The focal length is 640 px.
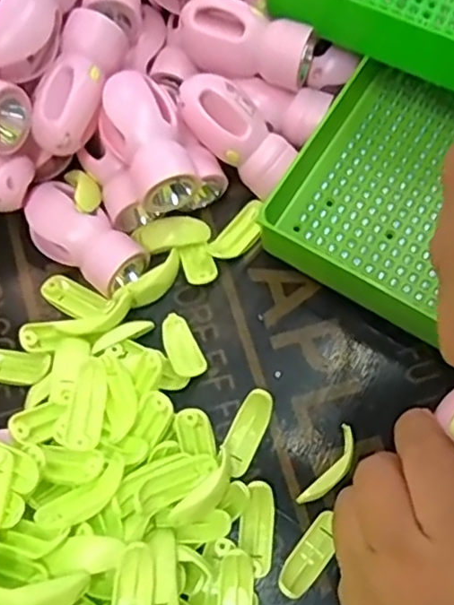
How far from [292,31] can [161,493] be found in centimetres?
22.6

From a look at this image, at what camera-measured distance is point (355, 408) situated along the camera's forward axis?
0.306 m

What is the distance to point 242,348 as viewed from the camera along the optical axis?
0.321m

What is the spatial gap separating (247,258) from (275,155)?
0.175 feet

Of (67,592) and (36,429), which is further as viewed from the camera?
(36,429)

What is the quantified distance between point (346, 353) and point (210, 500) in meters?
0.098

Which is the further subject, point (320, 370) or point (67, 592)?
point (320, 370)

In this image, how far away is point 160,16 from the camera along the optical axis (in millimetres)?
357

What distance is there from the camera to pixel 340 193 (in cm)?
33.3

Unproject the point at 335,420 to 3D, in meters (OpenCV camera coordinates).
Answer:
(0.052, 0.057, 0.303)

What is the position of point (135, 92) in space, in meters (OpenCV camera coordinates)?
(-0.042, -0.097, 0.310)

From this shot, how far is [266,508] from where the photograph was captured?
28.8 cm

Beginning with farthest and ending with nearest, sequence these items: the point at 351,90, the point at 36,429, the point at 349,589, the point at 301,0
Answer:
the point at 351,90, the point at 301,0, the point at 36,429, the point at 349,589

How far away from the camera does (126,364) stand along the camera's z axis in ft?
0.971

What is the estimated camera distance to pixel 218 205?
1.143 ft

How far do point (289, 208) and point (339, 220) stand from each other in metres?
0.026

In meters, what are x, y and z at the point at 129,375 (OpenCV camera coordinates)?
(-0.044, 0.033, 0.292)

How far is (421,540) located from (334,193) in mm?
182

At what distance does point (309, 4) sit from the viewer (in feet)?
1.026

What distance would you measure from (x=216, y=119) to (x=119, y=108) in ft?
0.148

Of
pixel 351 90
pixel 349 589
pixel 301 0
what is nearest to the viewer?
pixel 349 589

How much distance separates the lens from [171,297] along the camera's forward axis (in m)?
0.330

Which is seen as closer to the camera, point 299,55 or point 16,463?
point 16,463
